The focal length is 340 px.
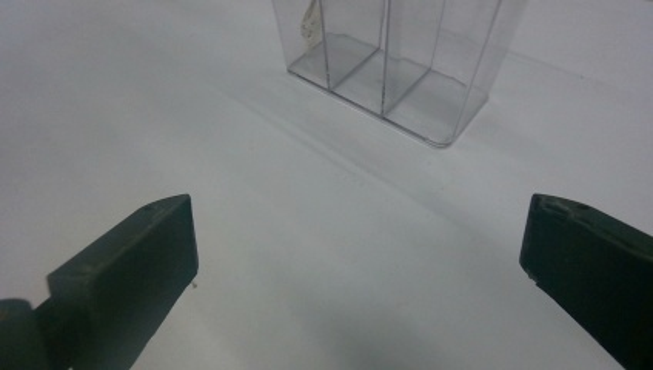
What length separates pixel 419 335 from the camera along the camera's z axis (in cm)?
13.3

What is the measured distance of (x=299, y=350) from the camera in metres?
0.133

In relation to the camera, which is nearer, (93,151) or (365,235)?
(365,235)

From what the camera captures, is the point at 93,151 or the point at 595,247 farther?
the point at 93,151

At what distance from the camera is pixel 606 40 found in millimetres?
227

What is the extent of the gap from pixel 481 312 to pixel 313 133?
126 mm

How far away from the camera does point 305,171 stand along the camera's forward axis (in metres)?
0.184

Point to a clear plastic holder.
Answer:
(399, 70)

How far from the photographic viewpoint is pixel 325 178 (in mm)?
181

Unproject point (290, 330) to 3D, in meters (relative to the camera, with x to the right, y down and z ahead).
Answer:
(-0.015, 0.060, 0.138)

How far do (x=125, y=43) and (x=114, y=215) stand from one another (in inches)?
6.77

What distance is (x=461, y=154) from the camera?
182 millimetres

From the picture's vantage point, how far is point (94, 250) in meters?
0.062

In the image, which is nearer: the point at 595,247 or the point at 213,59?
the point at 595,247

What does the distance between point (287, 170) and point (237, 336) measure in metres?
0.087

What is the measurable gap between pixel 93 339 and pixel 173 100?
202 mm

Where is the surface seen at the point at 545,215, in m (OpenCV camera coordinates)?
(0.053, 0.007, 0.080)

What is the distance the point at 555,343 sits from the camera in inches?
5.02
